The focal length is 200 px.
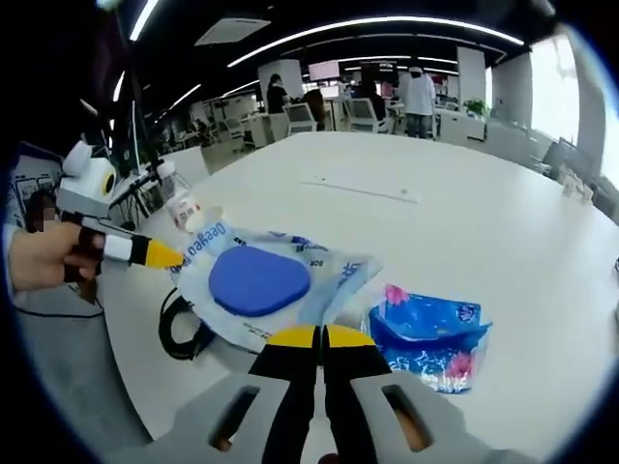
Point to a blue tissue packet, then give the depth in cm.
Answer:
[429,333], 16.3 cm

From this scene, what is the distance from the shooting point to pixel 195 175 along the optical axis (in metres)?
1.791

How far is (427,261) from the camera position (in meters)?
0.258

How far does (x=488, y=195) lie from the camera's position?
36.7 cm

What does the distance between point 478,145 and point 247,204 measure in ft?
10.356

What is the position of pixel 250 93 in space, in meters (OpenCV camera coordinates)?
(-1.983, -4.147, 4.648)

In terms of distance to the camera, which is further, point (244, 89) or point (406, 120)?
point (244, 89)

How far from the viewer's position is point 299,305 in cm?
14.9

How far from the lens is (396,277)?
0.246m

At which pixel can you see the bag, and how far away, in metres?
[338,283], 0.150 metres

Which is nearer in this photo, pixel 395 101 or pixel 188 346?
pixel 188 346

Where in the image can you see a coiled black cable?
[184, 333]

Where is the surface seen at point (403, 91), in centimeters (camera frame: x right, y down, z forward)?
(104.1, -177.2, 188.6)

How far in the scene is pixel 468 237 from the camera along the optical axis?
0.278 meters

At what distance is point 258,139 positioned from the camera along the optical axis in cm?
389.4

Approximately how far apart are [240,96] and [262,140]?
2.463 meters

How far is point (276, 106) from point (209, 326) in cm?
356.2

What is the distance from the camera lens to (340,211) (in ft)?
1.253

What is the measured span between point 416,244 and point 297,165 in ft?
1.489
